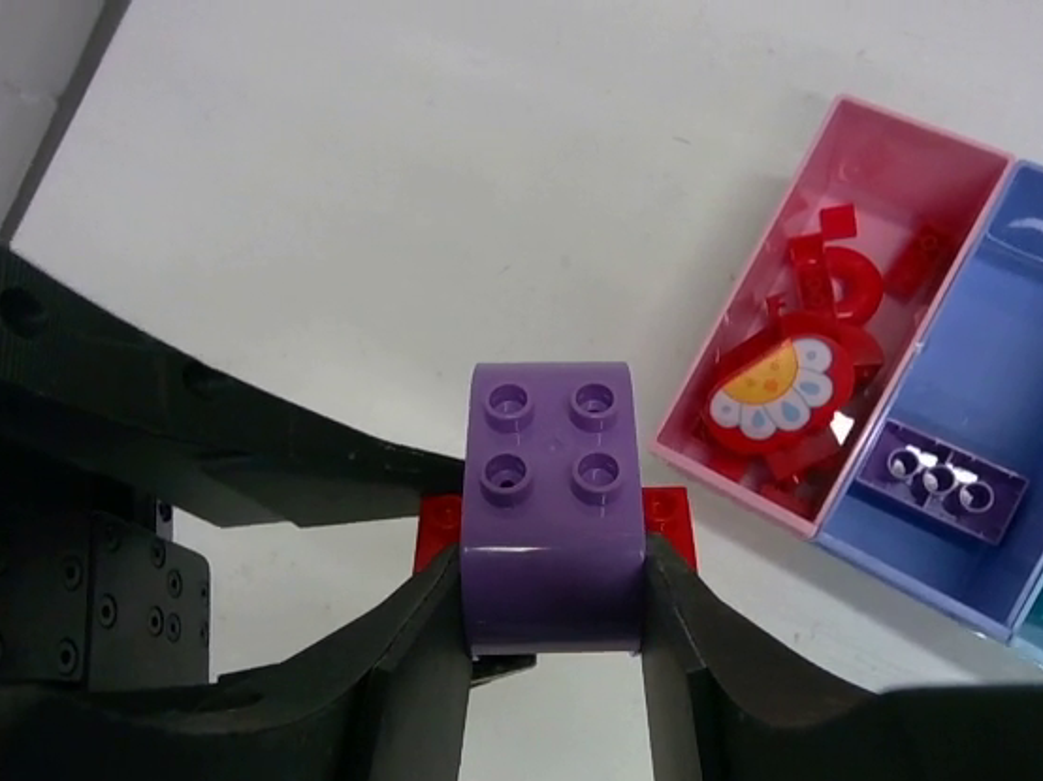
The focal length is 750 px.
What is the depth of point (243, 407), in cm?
14.2
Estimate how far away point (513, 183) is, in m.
0.410
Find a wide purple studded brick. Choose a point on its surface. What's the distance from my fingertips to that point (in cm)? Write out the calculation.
Where the fingertips would meet: at (559, 553), depth ~ 14.9 cm
Wide purple studded brick: at (554, 509), depth ~ 13.0 cm
Ahead = object depth - fingertip depth = 13.0 - 14.9 = -1.9 cm
Right of the fingertips ~ 0.0 cm
Down from the fingertips ~ -1.0 cm
Straight-line distance = sqrt(ahead**2 + right**2 + down**2) = sqrt((-1.9)**2 + 0.0**2 + (-1.0)**2) = 2.1 cm
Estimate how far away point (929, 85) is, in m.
0.365
